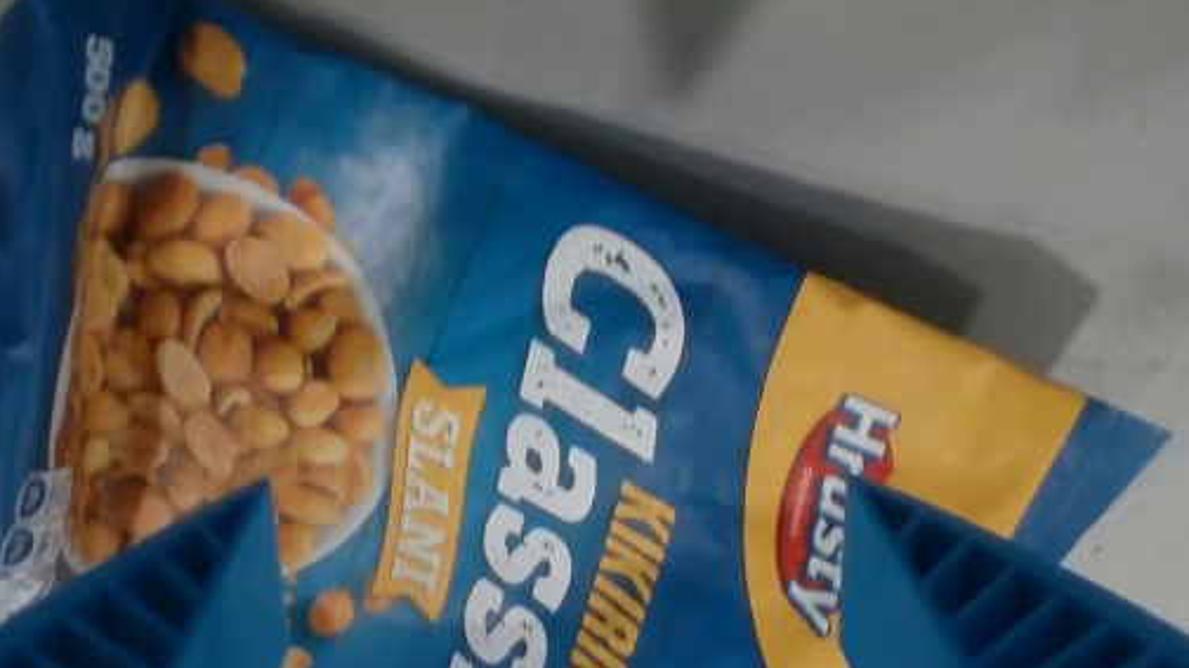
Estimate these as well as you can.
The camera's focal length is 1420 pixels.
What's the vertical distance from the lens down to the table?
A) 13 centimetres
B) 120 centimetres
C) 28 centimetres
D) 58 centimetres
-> C
